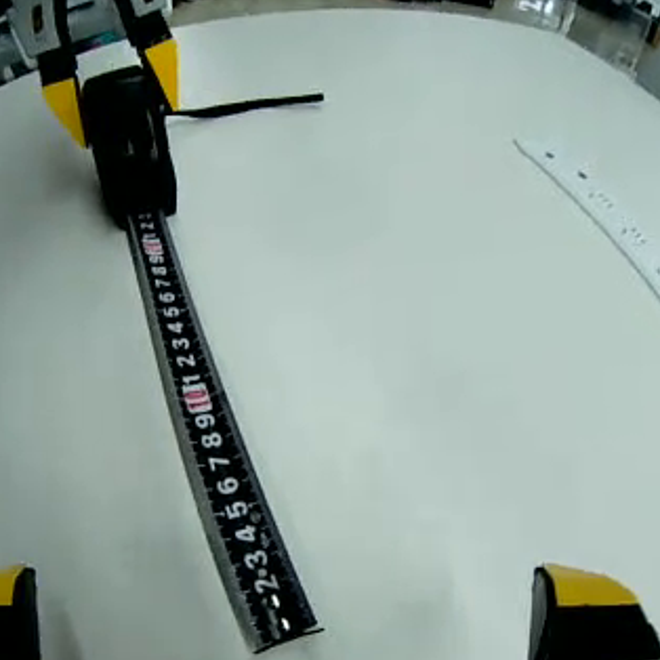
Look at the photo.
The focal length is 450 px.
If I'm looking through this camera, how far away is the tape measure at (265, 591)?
0.140 metres.
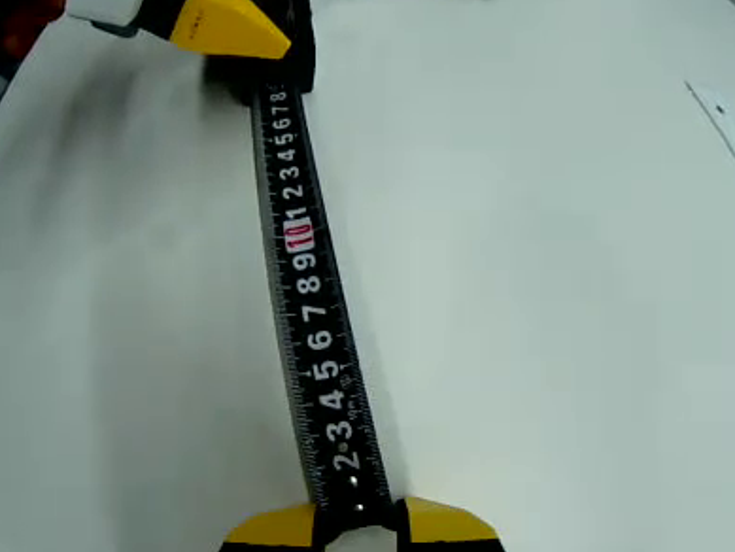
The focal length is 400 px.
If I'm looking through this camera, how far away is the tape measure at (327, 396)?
0.117 metres.
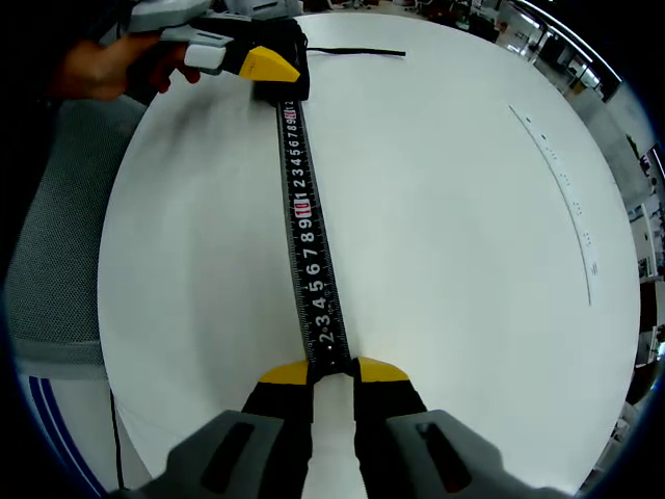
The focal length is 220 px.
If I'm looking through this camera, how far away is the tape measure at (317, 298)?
0.117 metres.
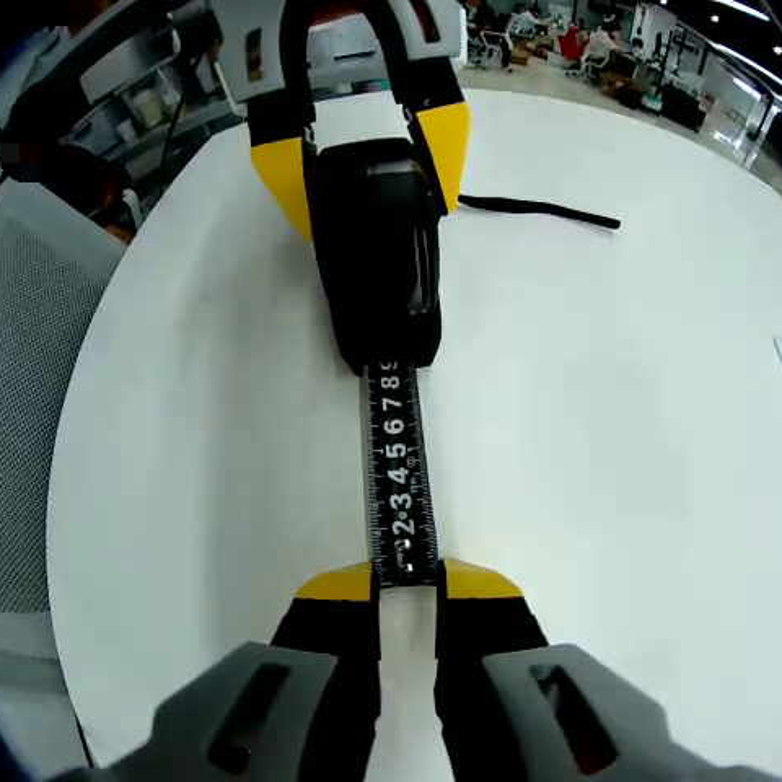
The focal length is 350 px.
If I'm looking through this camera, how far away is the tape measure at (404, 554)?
0.117 metres.
